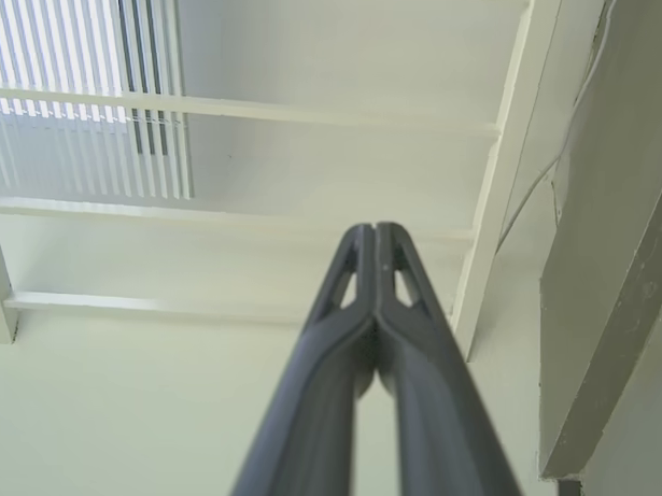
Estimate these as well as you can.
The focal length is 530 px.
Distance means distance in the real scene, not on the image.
distance from the spot at pixel (172, 430) to the spot at pixel (519, 68)? Reply in plain English.
The direct distance between the spot at pixel (172, 430) and the spot at pixel (519, 68) works out to 32.2 inches.
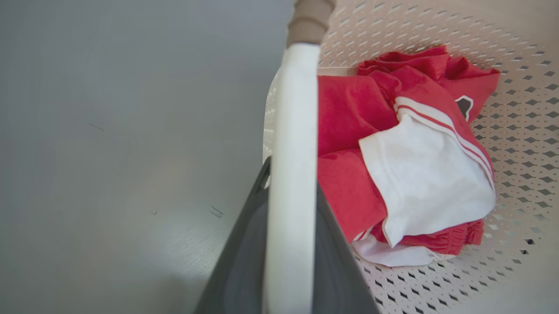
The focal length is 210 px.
distance from the spot at pixel (146, 240) to the spot at pixel (422, 98)? Reply in plain English.
The direct distance between the spot at pixel (146, 240) and the spot at pixel (422, 98) works out to 11.6 inches.
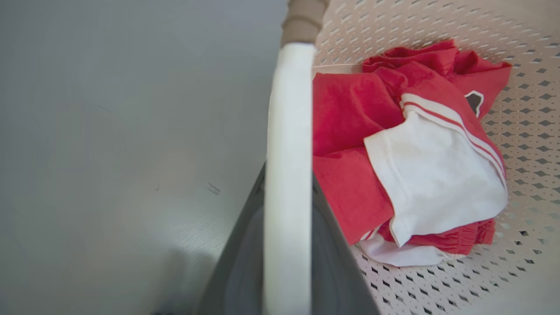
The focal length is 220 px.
distance from the spot at pixel (449, 75) to the spot at pixel (372, 97)? Reply in plain English.
The direct distance between the spot at pixel (449, 75) and the spot at pixel (372, 97) works out to 3.1 inches.
